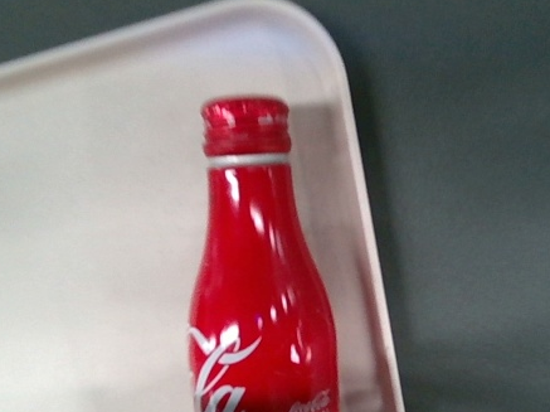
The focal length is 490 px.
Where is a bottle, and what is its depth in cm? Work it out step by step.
Location: (263, 369)
Endpoints: (189, 340), (334, 330)
Apparent size = sqrt((334 - 189)^2 + (340 - 330)^2) = 145 px
Actual size ≈ 5.1 cm
Depth = focal length * actual size / apparent size = 490 * 5.1 / 145 = 17.2 cm
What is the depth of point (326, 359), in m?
0.169
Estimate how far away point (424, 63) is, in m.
0.178
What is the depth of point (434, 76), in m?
0.178
